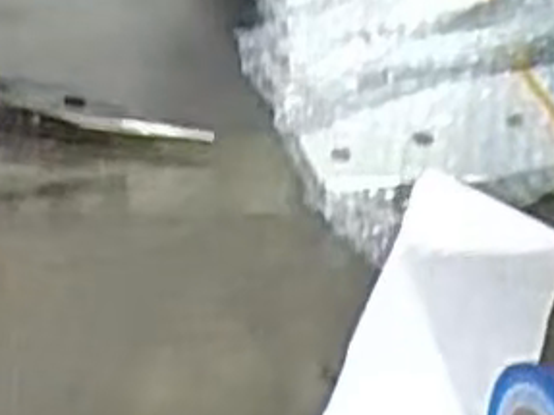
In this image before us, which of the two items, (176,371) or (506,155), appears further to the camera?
(506,155)

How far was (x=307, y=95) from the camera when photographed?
525 mm

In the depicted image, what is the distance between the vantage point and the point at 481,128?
51.6cm

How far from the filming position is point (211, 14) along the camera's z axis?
592 millimetres

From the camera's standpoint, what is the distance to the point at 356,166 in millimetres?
503

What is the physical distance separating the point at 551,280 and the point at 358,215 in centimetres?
7.6

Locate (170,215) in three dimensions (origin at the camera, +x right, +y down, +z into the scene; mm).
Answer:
(-41, 3, 493)

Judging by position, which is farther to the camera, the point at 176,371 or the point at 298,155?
the point at 298,155

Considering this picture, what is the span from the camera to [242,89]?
0.561m

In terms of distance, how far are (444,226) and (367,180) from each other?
0.037 metres

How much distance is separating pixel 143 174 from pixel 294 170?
0.061m

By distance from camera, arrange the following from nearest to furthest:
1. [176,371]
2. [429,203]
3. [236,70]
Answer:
[176,371] → [429,203] → [236,70]

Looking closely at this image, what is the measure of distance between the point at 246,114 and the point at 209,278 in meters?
0.106

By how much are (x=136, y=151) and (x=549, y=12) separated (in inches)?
7.29

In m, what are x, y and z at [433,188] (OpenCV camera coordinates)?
(0.059, -0.007, 0.483)

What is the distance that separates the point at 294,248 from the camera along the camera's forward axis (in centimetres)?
48.5

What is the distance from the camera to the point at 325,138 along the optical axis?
511 millimetres

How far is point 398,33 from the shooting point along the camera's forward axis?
0.530 meters

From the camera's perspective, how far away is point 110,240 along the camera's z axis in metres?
0.477

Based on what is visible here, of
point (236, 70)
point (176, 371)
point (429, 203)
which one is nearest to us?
point (176, 371)

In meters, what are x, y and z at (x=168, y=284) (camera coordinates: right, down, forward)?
(-0.039, 0.028, 0.463)

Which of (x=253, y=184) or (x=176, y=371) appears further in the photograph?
(x=253, y=184)

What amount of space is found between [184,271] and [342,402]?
0.091m
